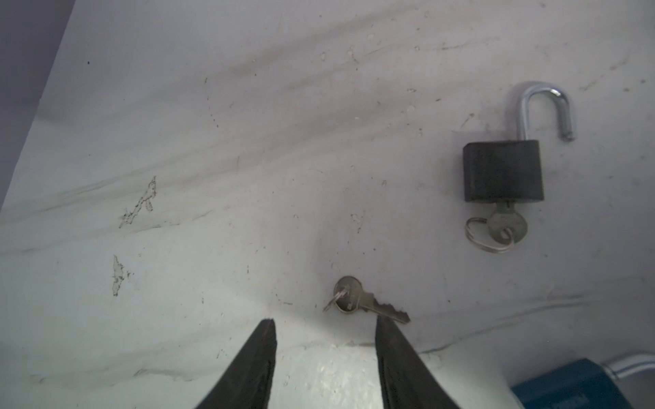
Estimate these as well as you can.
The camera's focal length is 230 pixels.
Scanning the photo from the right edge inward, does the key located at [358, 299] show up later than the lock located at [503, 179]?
yes
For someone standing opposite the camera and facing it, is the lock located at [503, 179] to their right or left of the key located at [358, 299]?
left
